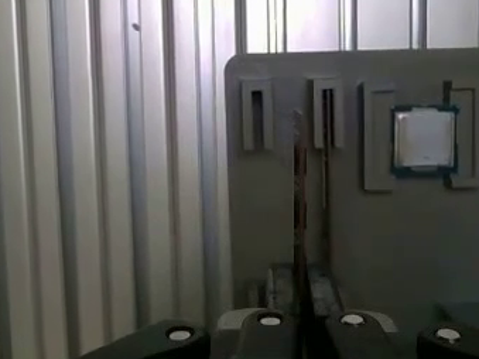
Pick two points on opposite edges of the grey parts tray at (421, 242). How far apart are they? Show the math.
Actual size ≈ 15.1 cm
Edges: (410, 51), (416, 321)
Apparent size = √((416 − 410)² + (321 − 51)²) = 270 px
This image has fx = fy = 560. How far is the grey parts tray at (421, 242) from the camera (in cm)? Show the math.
Distance = focal length × actual size ÷ apparent size = 560 × 15.1 ÷ 270 = 31.3 cm
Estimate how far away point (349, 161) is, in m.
0.303
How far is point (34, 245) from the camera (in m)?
0.311
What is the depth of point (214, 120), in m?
0.308
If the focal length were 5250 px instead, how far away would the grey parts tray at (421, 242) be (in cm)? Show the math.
Distance = focal length × actual size ÷ apparent size = 5250 × 15.1 ÷ 270 = 293.6 cm
